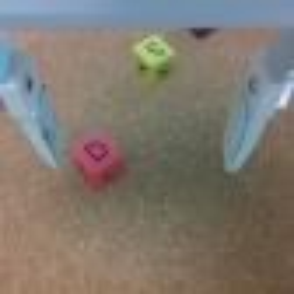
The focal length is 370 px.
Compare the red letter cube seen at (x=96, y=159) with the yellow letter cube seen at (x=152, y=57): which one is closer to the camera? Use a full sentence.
When the red letter cube seen at (x=96, y=159) and the yellow letter cube seen at (x=152, y=57) are compared by distance to the camera, the closer is the red letter cube.
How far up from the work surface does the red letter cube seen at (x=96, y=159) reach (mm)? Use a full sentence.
In this pose, the height of the red letter cube seen at (x=96, y=159) is 36 millimeters.
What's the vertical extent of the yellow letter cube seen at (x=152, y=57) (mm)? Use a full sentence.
In this pose, the height of the yellow letter cube seen at (x=152, y=57) is 37 millimeters.
